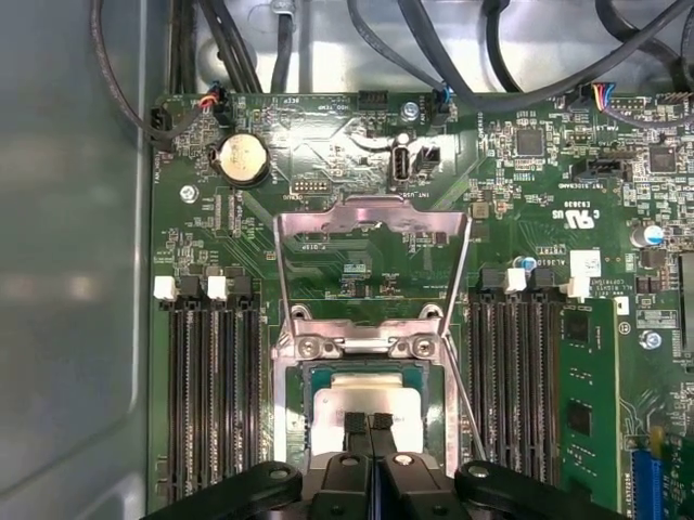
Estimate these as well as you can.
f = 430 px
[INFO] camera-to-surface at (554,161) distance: 184 millimetres
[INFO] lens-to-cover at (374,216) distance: 131 millimetres
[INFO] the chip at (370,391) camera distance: 169 millimetres
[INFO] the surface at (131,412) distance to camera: 169 millimetres
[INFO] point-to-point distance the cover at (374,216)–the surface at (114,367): 111 millimetres
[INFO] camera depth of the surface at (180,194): 182 millimetres
